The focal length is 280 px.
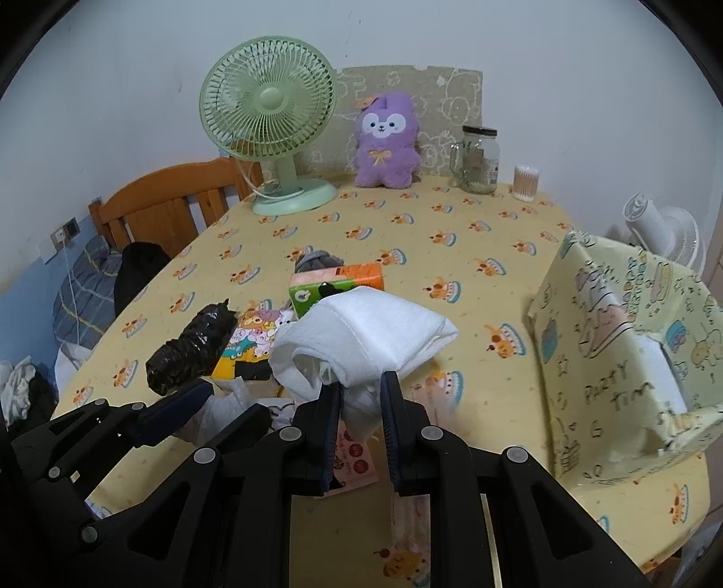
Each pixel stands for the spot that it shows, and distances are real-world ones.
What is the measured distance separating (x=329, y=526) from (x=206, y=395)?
0.333ft

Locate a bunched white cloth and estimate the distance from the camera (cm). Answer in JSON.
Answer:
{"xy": [362, 335], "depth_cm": 12.5}

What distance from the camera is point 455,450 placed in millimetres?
69

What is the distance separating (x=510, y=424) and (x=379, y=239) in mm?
276

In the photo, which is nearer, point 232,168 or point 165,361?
point 165,361

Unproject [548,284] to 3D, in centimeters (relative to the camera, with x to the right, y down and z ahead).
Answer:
(14.7, -2.0, 18.0)

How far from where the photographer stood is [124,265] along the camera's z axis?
599 millimetres

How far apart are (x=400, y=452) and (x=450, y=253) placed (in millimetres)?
291

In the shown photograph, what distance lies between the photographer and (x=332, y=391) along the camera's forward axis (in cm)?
10.4

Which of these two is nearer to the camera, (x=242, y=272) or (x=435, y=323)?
(x=435, y=323)

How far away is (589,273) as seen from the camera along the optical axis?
12.1cm

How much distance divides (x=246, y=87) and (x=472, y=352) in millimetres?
444

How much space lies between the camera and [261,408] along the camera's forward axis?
0.125 meters

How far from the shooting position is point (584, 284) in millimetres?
126

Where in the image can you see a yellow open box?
(624, 344)

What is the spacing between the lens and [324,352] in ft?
0.384

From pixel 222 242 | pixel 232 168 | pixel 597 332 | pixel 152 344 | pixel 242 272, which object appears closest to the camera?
pixel 597 332

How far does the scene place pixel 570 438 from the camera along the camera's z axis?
11.4 centimetres

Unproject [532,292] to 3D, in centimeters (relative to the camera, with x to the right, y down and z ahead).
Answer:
(18.4, -1.9, 25.6)
